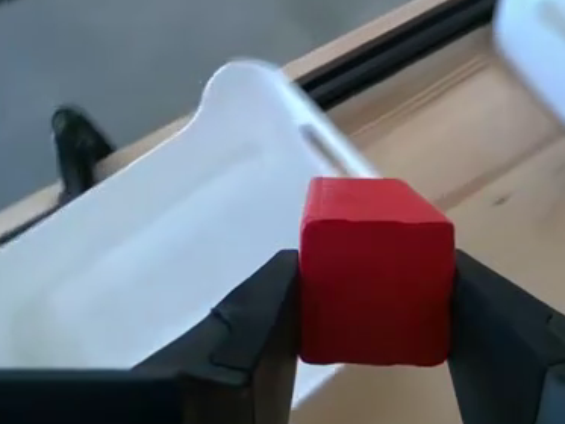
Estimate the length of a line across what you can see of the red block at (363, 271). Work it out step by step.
Actual size ≈ 2.9 cm
Endpoints: (301, 270), (454, 273)
Apparent size = √((454 - 301)² + (273 - 270)²) = 153 px
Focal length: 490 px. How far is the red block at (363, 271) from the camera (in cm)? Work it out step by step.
Distance = focal length · actual size / apparent size = 490 · 2.9 / 153 = 9.3 cm
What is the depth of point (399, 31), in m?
0.33
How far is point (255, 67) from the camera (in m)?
0.24
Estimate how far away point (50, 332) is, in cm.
26.4
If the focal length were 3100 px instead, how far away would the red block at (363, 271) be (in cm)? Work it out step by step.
Distance = focal length · actual size / apparent size = 3100 · 2.9 / 153 = 58.8 cm
